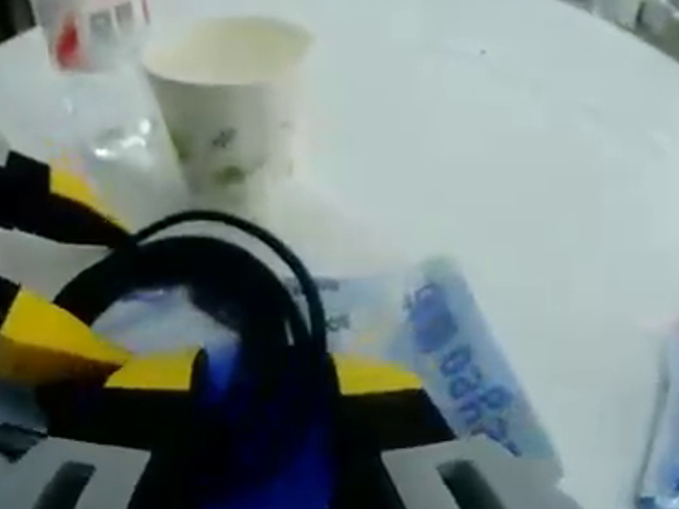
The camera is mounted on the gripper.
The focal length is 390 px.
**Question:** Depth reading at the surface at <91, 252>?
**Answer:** 157 millimeters

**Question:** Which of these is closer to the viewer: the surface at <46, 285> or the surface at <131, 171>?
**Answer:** the surface at <46, 285>

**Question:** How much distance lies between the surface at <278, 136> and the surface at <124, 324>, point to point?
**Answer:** 96 millimeters

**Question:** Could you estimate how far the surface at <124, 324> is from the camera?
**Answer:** 133 millimeters

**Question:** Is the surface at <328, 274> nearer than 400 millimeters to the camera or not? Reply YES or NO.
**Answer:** YES

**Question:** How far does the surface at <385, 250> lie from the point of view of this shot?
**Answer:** 179 millimeters

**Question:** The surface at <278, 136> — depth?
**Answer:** 147 millimeters

